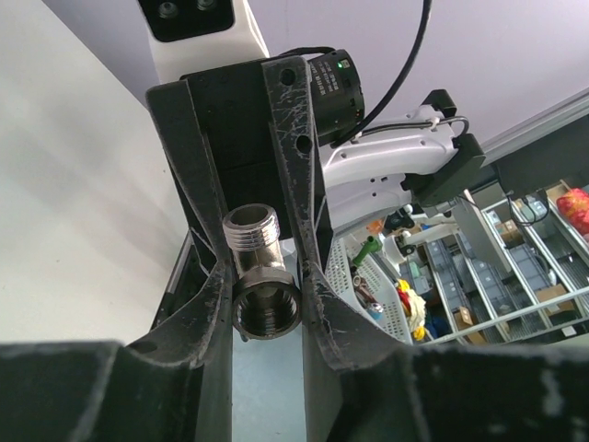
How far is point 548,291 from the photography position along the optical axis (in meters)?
3.982

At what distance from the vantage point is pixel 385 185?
19.68 inches

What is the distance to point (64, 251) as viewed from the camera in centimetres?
43.7

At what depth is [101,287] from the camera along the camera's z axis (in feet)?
1.499

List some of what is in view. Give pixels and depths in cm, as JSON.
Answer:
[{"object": "tabletop", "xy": [21, 203], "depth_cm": 41.8}]

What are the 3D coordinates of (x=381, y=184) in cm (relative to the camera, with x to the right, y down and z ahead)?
(10.8, -4.5, 50.0)

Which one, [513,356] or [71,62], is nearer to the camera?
[513,356]

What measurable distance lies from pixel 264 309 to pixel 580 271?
4.722 meters

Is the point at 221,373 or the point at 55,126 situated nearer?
the point at 221,373

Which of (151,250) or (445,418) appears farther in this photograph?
(151,250)

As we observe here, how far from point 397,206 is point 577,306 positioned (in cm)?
420.2

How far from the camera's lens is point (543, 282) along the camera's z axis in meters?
4.082

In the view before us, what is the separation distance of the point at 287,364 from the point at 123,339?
1.115 ft

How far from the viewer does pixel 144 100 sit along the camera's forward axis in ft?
2.447

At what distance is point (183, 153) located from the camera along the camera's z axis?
184mm

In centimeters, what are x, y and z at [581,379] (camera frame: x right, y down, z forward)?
(2.3, 1.3, 3.3)

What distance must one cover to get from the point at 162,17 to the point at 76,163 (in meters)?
0.400

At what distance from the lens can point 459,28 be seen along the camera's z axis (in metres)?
0.677
